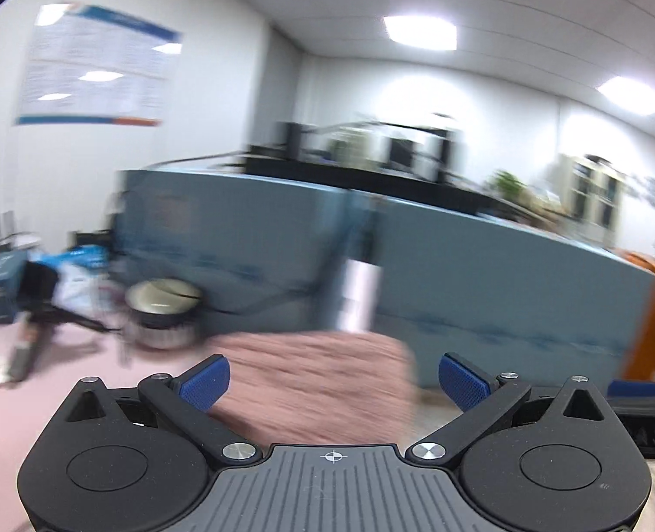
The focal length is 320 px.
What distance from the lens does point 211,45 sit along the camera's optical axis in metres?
2.153

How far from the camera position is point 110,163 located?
1690 mm

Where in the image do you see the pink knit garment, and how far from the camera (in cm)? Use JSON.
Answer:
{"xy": [317, 383], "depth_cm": 29.9}

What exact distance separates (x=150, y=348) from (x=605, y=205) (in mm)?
4293

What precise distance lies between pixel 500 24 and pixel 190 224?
121.79 inches

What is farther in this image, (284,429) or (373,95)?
(373,95)

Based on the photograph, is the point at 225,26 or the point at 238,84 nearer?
the point at 225,26

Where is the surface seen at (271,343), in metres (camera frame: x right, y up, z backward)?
(-0.060, -0.083, -0.336)

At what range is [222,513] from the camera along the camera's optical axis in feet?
0.133

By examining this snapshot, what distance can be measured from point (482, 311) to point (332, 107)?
13.419 ft

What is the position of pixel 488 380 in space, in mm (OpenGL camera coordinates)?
(53, -38, -94)

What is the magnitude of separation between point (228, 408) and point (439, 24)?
3.296 metres

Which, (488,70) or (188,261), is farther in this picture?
(488,70)

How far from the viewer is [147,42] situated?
1582 millimetres

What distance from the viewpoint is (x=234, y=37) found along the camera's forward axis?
2352 mm

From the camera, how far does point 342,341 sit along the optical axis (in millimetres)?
334

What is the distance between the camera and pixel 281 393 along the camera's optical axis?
286mm

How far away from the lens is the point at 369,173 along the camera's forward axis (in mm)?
433
